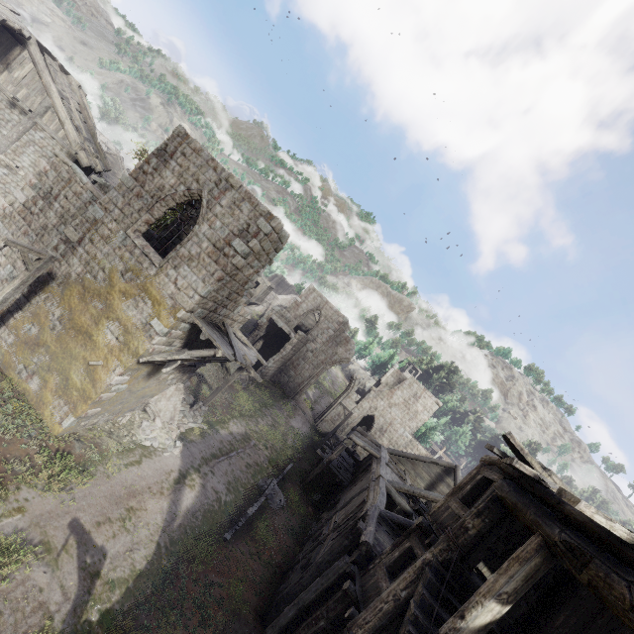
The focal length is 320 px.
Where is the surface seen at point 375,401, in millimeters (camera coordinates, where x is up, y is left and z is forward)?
(-8942, -6223, 33469)

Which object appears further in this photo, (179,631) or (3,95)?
(3,95)

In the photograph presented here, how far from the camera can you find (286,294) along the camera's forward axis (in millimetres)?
79562

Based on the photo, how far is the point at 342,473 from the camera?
74.3ft

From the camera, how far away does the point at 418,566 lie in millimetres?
7582

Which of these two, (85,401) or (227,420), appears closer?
(85,401)

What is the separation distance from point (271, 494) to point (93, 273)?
14734 millimetres

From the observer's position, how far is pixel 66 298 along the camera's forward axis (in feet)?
39.9

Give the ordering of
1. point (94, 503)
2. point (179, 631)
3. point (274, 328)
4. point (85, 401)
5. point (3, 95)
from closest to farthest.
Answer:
1. point (179, 631)
2. point (94, 503)
3. point (85, 401)
4. point (3, 95)
5. point (274, 328)

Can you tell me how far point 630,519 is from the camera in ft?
189

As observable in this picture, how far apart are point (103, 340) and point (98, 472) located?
15.8 feet

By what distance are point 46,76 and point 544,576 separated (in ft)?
98.7

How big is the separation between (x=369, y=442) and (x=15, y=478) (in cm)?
1994

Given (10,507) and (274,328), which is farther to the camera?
(274,328)

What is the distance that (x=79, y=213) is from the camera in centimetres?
1420

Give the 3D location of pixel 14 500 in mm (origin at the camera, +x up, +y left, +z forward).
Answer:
(-5158, 8495, 8898)

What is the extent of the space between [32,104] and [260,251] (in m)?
17.8

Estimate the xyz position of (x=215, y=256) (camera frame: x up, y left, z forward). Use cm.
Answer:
(228, 381, 1188)

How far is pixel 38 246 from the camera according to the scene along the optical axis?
557 inches

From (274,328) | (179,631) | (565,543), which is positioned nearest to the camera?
(565,543)

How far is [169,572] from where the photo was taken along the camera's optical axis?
10797mm

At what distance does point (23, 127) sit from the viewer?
18047 millimetres

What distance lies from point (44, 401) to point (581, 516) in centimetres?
1564
